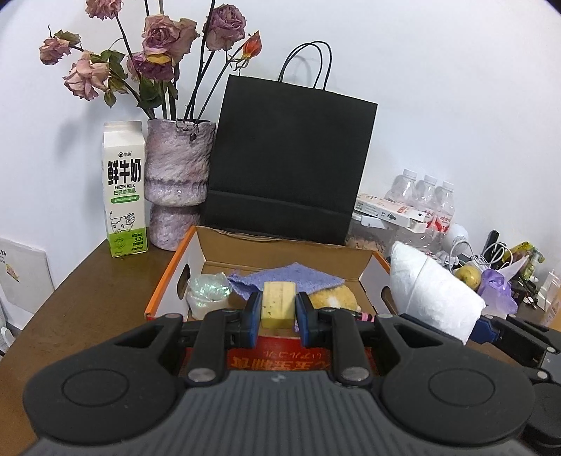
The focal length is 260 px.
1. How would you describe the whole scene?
A dark wooden table against a white wall holds an open box with several items inside. Behind and beside the box are a tall black bag, a textured vase of dusty pink flowers, a white and green carton, and some clear plastic bottles. Black gripper parts fill the foreground, and more clutter sits on the right side of the table.
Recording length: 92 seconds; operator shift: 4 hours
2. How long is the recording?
The recording is 92 seconds long.
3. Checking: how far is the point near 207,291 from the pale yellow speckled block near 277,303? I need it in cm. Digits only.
18.6
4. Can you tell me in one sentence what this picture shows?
A black gripper holds a pale yellow block in front of an open box of assorted items on a dark wooden table, with a black bag, a vase of flowers and a carton behind it.
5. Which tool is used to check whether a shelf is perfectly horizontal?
A spirit level
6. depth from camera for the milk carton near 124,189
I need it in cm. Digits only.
36.8
